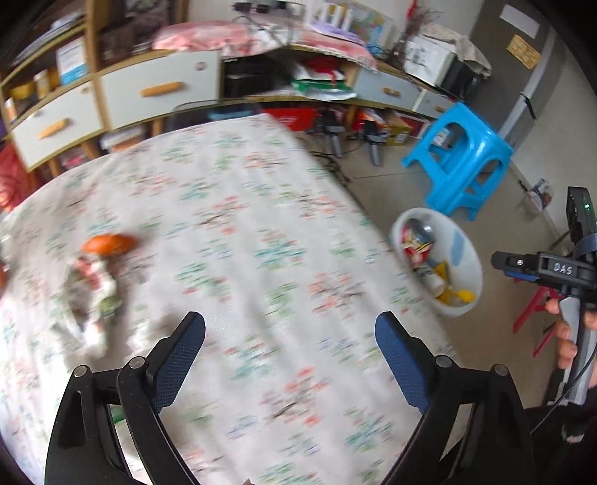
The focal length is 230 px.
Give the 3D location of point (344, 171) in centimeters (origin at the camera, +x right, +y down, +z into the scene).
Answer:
(19.6, -29.7, 79.6)

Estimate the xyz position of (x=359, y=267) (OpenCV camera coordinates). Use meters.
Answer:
(0.069, 0.017, 0.225)

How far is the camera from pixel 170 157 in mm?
258

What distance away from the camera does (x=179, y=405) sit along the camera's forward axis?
0.429 feet

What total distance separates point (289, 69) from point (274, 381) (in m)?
0.90

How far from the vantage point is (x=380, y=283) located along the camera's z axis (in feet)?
0.72

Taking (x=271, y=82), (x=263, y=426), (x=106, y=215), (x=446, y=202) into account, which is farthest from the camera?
(x=446, y=202)

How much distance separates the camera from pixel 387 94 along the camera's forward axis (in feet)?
2.56

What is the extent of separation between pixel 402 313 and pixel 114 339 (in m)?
0.27

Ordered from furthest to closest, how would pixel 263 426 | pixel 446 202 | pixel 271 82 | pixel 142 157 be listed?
pixel 446 202, pixel 271 82, pixel 142 157, pixel 263 426

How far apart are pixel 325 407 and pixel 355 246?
0.533 ft

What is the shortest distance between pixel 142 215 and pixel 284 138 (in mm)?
230

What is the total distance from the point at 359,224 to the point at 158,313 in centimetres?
22.8

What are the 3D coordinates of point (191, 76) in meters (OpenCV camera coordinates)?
(-0.280, -0.489, 0.455)

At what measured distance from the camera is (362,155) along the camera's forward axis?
34.66 inches

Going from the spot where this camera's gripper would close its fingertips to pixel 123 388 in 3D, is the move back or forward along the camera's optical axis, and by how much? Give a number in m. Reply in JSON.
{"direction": "back", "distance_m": 0.080}

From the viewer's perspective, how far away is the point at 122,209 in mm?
206

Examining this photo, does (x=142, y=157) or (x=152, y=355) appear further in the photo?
(x=142, y=157)

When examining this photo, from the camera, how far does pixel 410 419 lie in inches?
6.02

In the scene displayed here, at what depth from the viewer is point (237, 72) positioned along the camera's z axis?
522mm

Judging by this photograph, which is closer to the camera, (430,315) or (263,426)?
(263,426)

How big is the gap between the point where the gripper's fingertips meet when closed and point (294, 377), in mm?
73

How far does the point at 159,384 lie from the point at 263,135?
0.34 m

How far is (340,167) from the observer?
31.56 inches

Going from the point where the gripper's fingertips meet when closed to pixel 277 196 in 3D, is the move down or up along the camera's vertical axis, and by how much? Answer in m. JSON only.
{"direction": "up", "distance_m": 0.097}

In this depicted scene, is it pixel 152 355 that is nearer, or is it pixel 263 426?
pixel 152 355

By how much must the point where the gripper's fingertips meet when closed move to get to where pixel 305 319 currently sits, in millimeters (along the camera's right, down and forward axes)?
(12, 24, 58)
